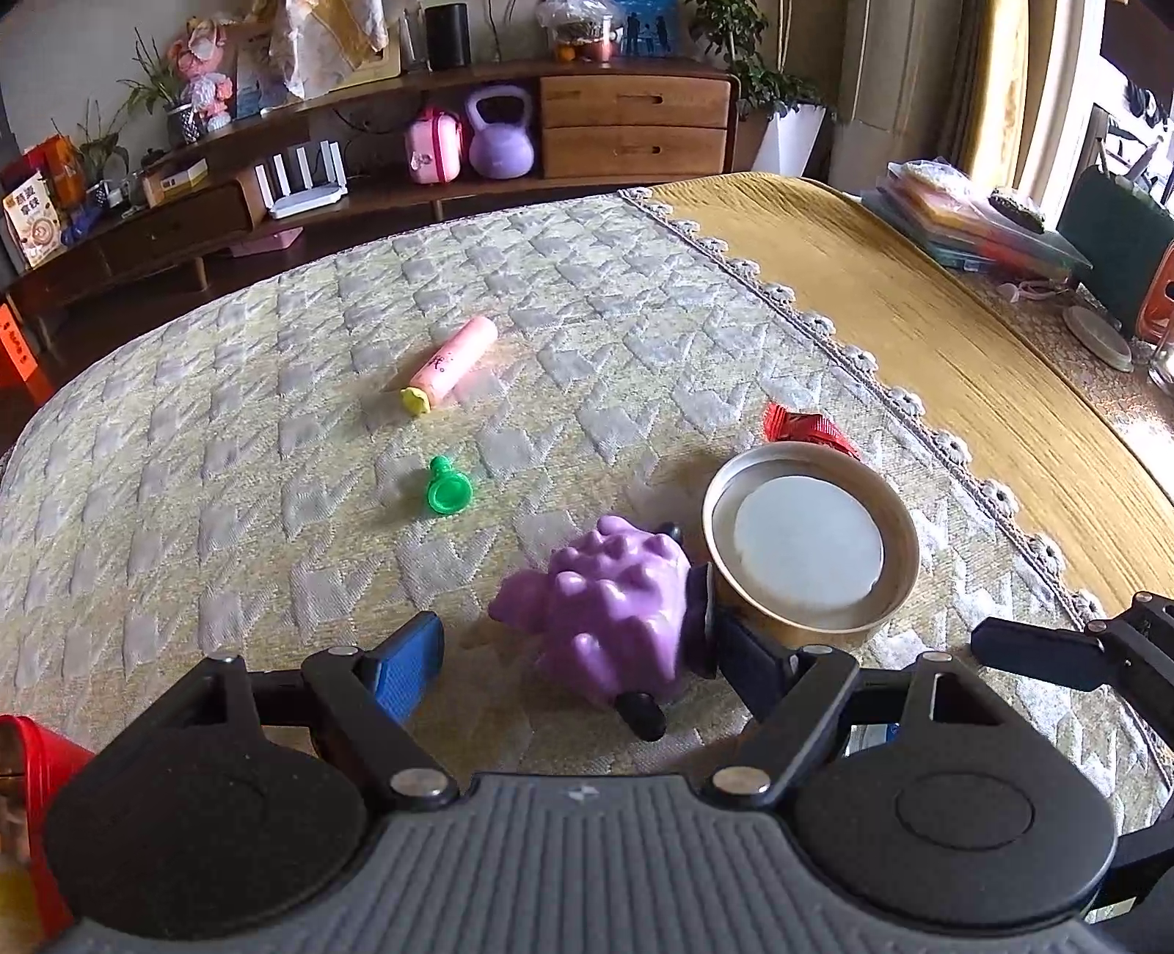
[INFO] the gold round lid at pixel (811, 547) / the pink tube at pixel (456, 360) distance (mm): 167
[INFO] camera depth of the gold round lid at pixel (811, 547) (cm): 16.3
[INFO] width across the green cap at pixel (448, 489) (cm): 1.7
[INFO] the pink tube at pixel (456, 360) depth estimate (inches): 9.3
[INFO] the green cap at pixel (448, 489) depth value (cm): 19.7
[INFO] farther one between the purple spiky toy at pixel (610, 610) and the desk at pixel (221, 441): desk
